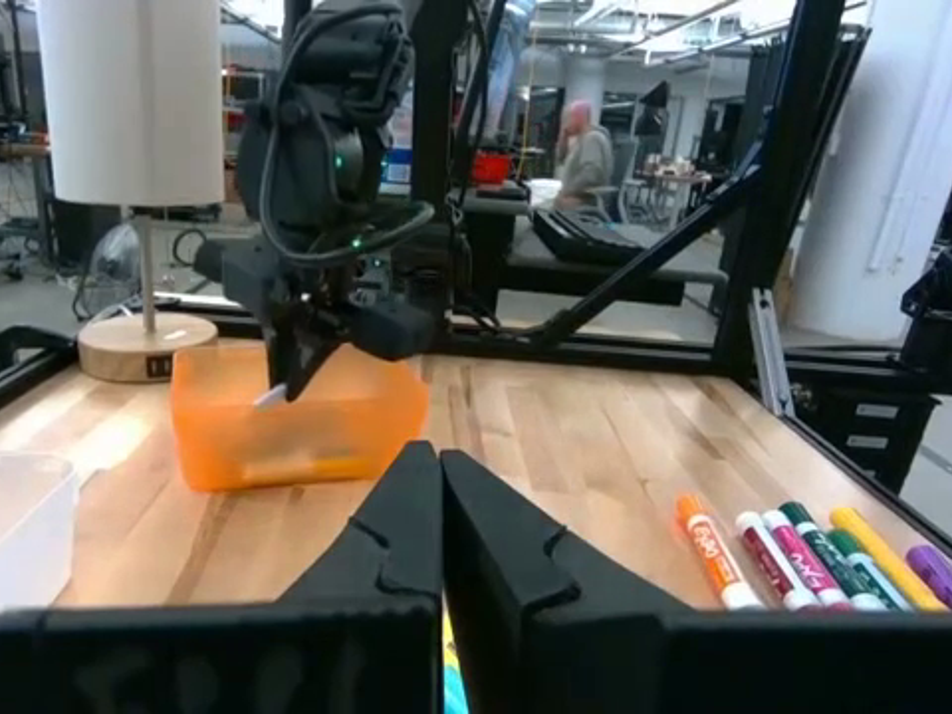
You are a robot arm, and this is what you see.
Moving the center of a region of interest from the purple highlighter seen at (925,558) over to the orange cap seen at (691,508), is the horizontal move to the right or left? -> left
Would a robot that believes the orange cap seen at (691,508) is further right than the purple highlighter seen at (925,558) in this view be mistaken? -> yes
